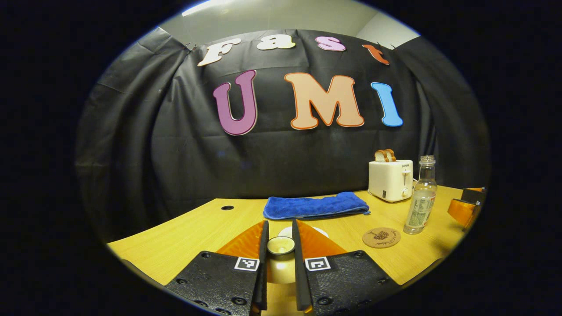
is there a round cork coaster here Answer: yes
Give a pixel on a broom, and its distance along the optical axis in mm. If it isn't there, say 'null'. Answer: null
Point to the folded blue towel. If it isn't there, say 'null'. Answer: [315, 205]
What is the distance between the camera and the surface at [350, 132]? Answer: around 554mm
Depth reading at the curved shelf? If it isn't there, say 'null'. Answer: null
